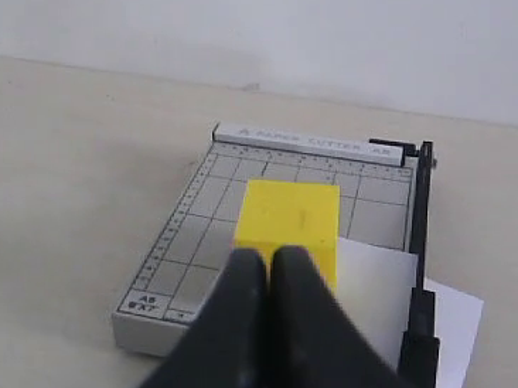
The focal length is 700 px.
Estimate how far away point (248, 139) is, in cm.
59.9
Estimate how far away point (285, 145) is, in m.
0.593
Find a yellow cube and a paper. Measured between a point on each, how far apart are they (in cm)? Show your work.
Yellow cube: pixel (282, 214), depth ≈ 42.3 cm
Paper: pixel (377, 278), depth ≈ 46.0 cm
Offset in the image plane ≈ 7.9 cm
Depth offset = 46.0 - 42.3 = 3.7 cm
Total distance = sqrt(offset in the image plane^2 + depth offset^2) = sqrt(7.9^2 + 3.7^2) = 8.7 cm
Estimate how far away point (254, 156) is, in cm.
58.5
